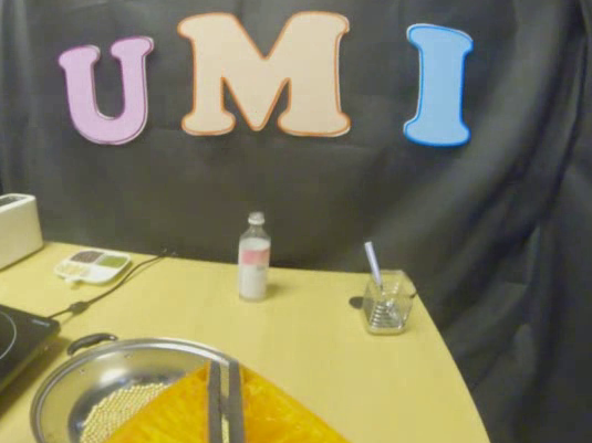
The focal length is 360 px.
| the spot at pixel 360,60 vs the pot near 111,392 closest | the pot near 111,392 |
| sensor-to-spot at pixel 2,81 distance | 68.7 centimeters |
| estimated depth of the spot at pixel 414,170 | 79.4 centimeters |
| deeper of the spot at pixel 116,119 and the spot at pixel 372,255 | the spot at pixel 116,119 |
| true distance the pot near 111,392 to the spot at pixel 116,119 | 69.2 centimeters |
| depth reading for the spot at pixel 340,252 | 86.2 centimeters |
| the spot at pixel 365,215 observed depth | 83.0 centimeters |
